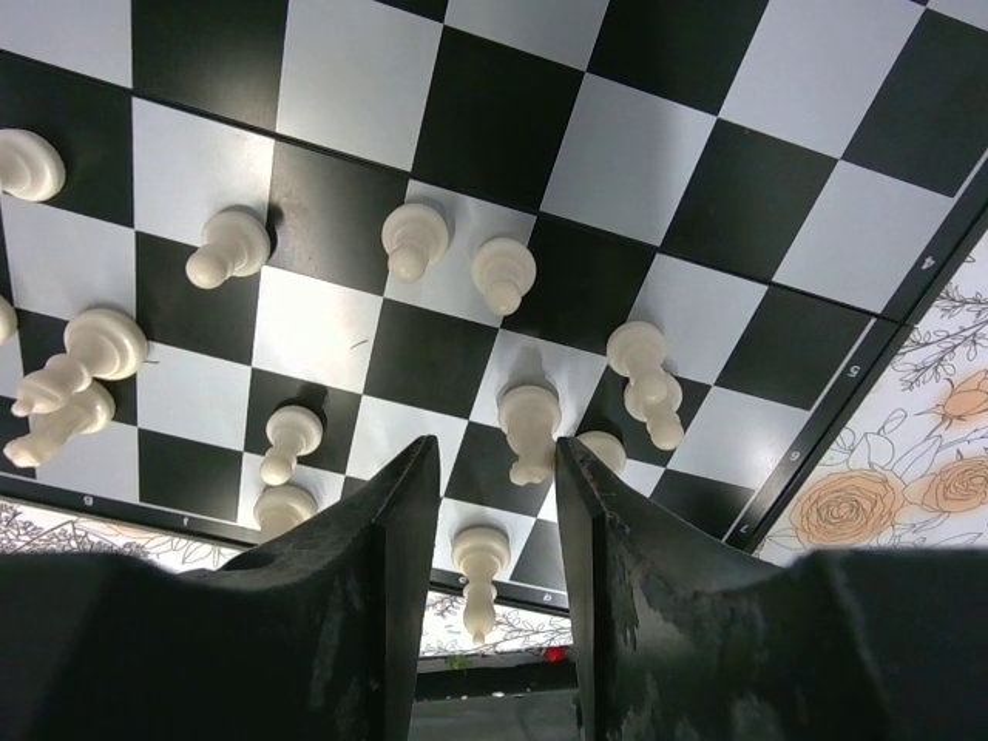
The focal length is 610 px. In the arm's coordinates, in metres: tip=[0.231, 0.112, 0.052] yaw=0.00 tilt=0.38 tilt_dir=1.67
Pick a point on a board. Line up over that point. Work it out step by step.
Board: at (494, 124)
Where the gripper would land: (497, 401)
Error right in the image ≈ 0.001 m
Error up in the image ≈ 0.074 m
Image right, in the arm's axes = (cos(yaw), sin(yaw)) = (cos(0.00), sin(0.00)) = (1.000, 0.000)
Image up, in the arm's axes = (-sin(yaw), cos(yaw)) = (0.000, 1.000)
Move = error right × image right + error up × image up = 0.001 × (1.000, 0.000) + 0.074 × (0.000, 1.000) = (0.001, 0.074) m
Goal = tip + move = (0.231, 0.112) + (0.001, 0.074) = (0.232, 0.186) m
Length of the move = √(0.001² + 0.074²) = 0.074 m
Lined up already (within 0.02 m)? 0.074 ≥ 0.02, so no
